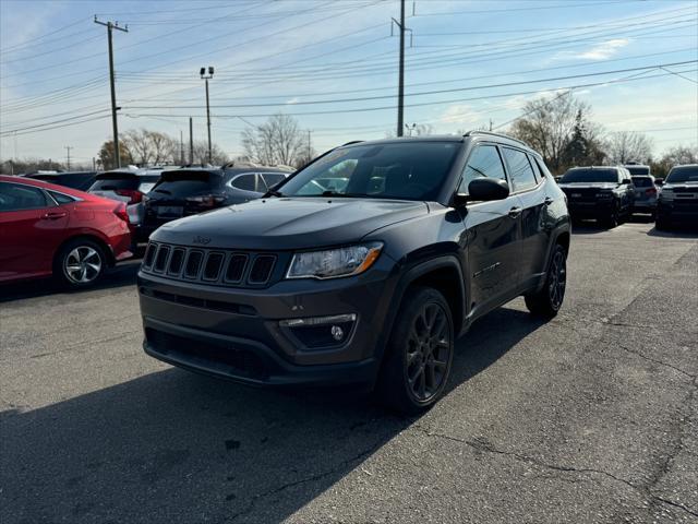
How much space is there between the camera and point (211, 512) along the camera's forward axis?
250cm

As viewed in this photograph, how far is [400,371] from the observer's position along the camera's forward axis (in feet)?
10.3

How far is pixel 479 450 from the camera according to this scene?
3.04 metres

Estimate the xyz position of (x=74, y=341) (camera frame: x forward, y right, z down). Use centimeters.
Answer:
(514, -259, 75)

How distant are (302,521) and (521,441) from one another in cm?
139

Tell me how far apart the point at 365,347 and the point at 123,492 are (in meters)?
1.39

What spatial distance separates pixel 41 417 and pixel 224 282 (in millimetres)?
1684

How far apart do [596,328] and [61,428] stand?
4.72m

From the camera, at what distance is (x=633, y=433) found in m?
3.22

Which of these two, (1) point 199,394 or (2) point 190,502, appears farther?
(1) point 199,394

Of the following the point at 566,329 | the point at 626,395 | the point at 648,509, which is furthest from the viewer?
the point at 566,329

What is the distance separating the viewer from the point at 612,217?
15.6m

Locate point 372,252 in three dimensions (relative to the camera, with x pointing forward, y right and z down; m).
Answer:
(2.94, 0.13, -0.05)

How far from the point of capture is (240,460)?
2.95 metres

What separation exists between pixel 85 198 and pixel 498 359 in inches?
241

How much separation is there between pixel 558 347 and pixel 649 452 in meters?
1.84

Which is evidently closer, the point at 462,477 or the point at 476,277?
the point at 462,477

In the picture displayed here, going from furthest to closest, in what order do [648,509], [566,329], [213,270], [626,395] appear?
1. [566,329]
2. [626,395]
3. [213,270]
4. [648,509]

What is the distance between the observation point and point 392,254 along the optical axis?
9.85ft

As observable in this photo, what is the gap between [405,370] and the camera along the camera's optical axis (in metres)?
3.16

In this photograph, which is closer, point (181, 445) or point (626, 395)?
point (181, 445)

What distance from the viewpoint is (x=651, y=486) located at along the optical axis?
268 cm

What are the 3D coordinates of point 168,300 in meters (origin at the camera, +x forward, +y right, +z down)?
(3.23, -1.07, 0.23)
